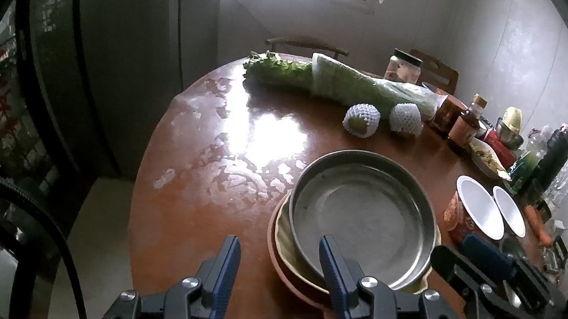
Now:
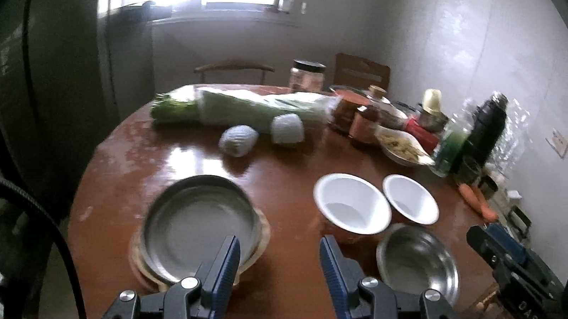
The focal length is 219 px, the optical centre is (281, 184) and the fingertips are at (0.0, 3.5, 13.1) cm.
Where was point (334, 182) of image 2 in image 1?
[465, 183]
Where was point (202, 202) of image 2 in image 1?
[360, 185]
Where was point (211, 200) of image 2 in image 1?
[370, 184]
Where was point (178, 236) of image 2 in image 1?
[329, 218]
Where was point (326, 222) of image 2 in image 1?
[463, 222]
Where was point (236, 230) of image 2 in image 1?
[399, 226]
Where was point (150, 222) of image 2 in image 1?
[298, 195]
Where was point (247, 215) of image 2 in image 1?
[410, 211]
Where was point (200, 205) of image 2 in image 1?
[358, 188]
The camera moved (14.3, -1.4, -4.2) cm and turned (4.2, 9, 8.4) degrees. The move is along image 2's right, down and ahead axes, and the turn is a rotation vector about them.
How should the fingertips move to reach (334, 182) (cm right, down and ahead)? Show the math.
Same point in image 1: (465, 183)
Lens distortion: too large to triangulate
Depth by eye ~ 31.2 cm
Right of the camera = (x - centre x) * depth / focal length = (334 - 281) * 31.2 / 219 = 7.6 cm
Down from the camera = (y - centre y) * depth / focal length = (182 - 184) * 31.2 / 219 = -0.3 cm
Offset = (right, down, depth) - fingertips = (7.6, -0.3, 31.2) - (0.0, 3.5, 13.1) = (7.6, -3.8, 18.1) cm
Between the fingers? no
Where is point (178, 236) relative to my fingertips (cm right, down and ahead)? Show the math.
Same point in image 1: (329, 218)
Lens distortion: too large to triangulate
Depth by eye ~ 22.9 cm
Right of the camera ~ -12.0 cm
Down from the camera ~ 6.1 cm
Offset = (right, down, depth) - fingertips = (-12.0, 6.1, 22.9) - (0.0, 3.5, 13.1) = (-12.0, 2.6, 9.8) cm
Between the fingers? no
